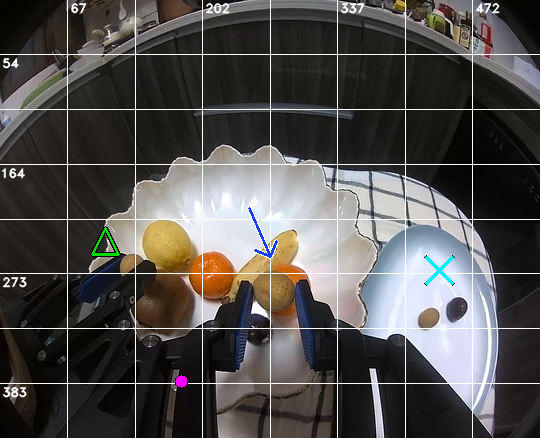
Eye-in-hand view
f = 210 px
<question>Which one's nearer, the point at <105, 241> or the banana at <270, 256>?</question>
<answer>banana at <270, 256></answer>
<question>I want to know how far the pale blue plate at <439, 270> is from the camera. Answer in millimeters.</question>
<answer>208</answer>
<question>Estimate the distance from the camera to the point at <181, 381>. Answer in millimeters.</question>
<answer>45</answer>
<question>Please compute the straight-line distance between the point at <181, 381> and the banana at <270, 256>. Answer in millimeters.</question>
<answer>162</answer>
